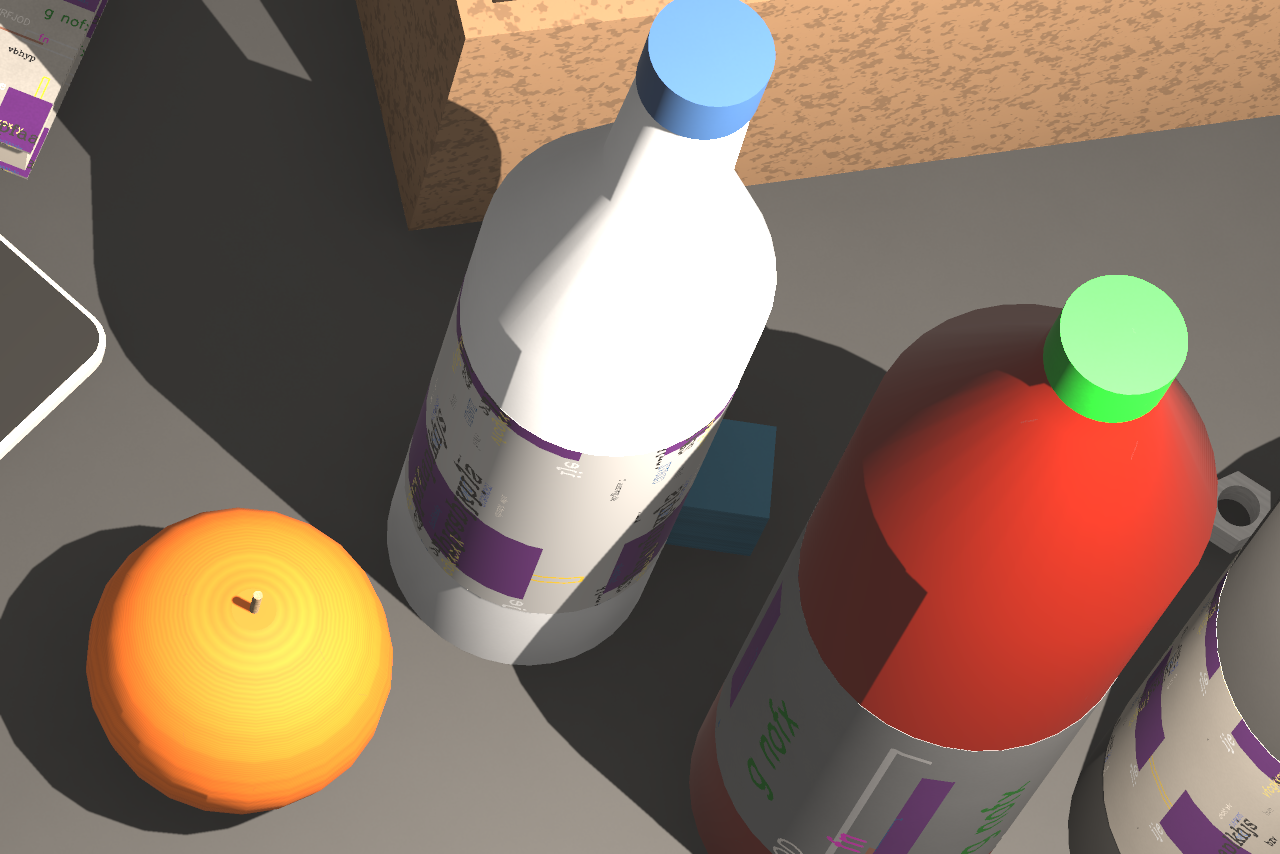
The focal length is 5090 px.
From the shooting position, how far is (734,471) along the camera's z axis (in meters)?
1.437

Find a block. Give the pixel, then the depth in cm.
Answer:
[729, 491], 143.4 cm

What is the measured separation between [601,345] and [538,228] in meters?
0.033

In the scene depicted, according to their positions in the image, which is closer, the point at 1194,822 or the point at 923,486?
the point at 923,486

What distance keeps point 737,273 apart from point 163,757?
21.8cm

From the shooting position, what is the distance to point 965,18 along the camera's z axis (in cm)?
143.3

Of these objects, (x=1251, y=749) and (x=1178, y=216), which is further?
(x=1178, y=216)

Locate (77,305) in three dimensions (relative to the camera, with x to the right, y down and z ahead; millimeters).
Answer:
(-160, -35, 1446)

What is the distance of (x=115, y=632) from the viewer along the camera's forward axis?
135.3cm

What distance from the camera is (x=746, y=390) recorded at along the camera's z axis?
58.25 inches

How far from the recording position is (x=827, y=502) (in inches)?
49.59

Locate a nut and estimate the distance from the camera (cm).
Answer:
(1252,503), 148.7 cm

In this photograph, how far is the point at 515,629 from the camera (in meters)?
1.409

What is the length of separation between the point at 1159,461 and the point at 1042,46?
0.300 metres

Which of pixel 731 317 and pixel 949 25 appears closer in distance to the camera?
pixel 731 317

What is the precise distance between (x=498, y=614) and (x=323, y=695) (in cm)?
7.3

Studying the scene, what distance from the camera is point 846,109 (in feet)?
4.830

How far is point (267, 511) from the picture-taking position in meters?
1.379

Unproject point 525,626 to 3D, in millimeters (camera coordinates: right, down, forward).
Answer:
(-32, 55, 1406)
